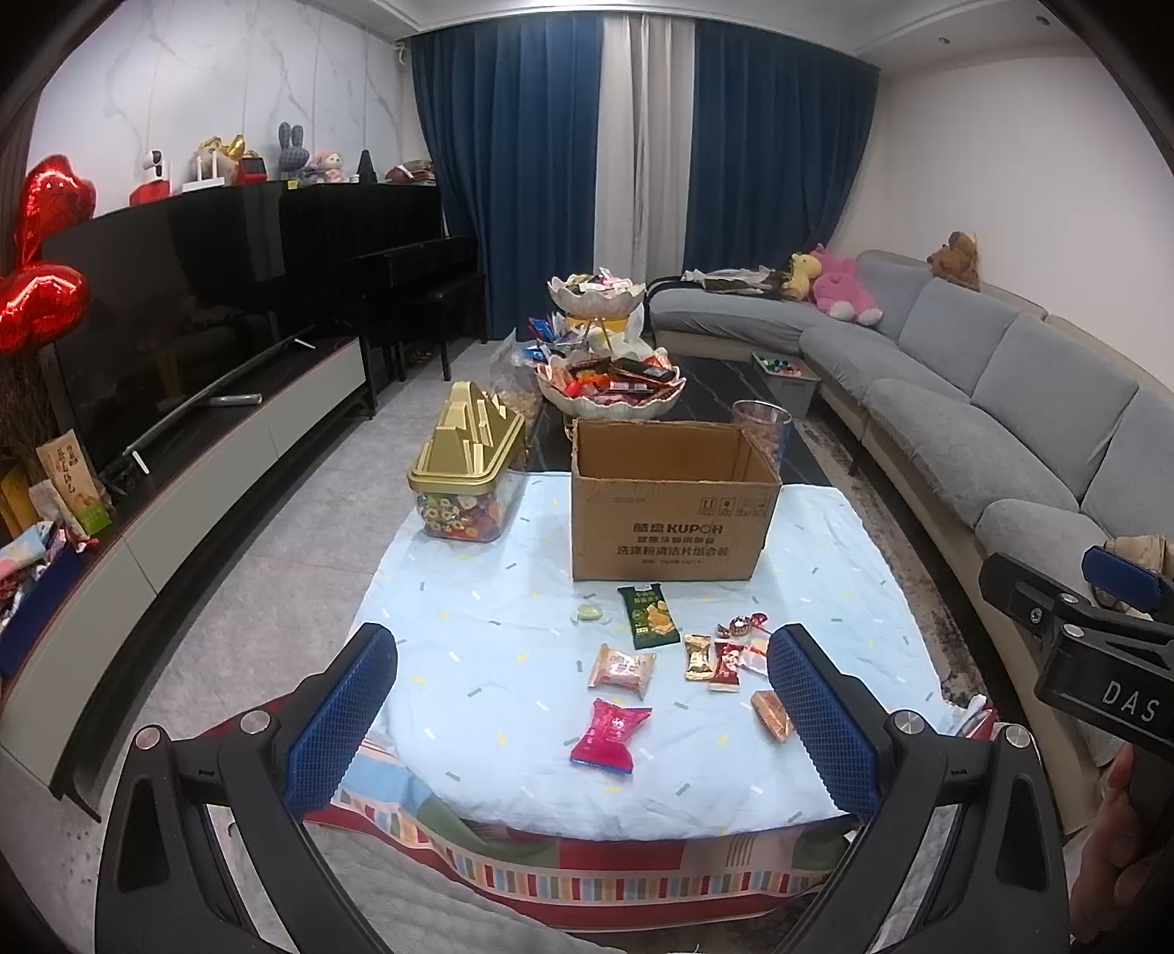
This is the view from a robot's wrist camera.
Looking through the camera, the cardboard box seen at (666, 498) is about 47.3cm away.
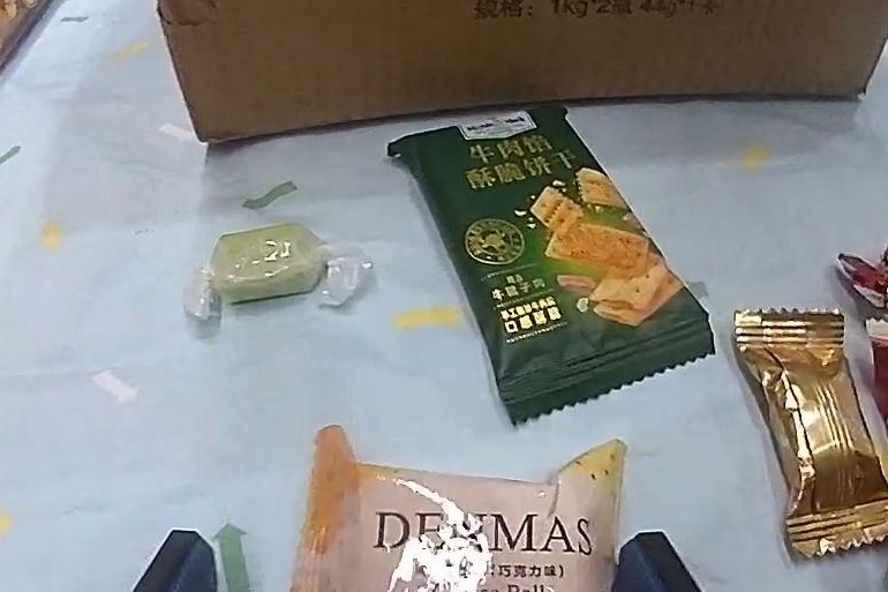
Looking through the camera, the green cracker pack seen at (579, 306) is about 15.3cm away.
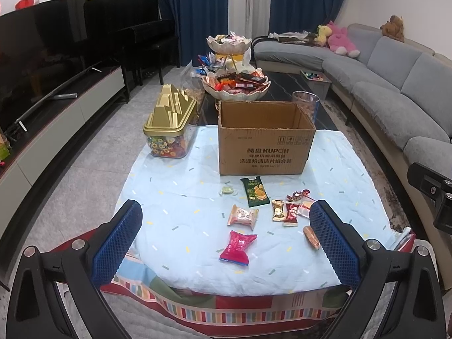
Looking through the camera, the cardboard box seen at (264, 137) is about 46.3cm away.
